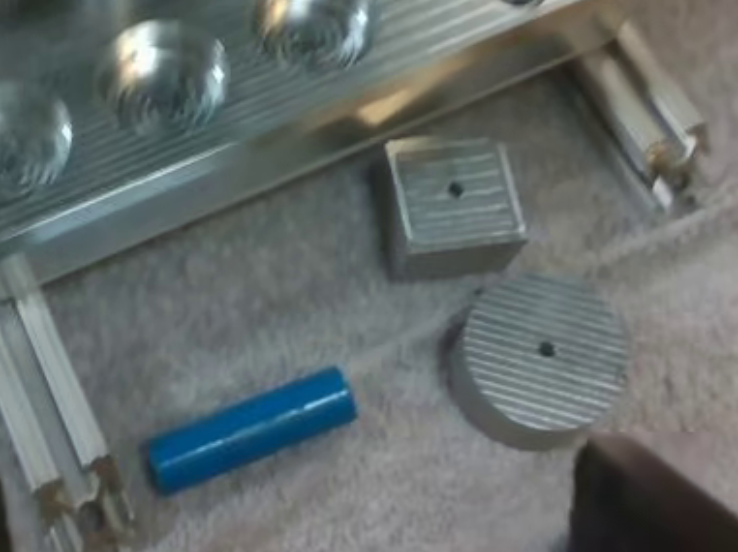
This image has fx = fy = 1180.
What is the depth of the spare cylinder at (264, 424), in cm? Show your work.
Actual size ≈ 6.6 cm
Opposite edges: (148, 471), (350, 390)
Size in the image = √((350 − 148)² + (471 − 390)²) = 218 px
Depth = focal length × actual size / size in the image = 1180 × 6.6 / 218 = 35.7 cm
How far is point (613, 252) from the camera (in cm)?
39.9
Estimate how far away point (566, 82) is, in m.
0.425
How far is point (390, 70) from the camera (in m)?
0.365
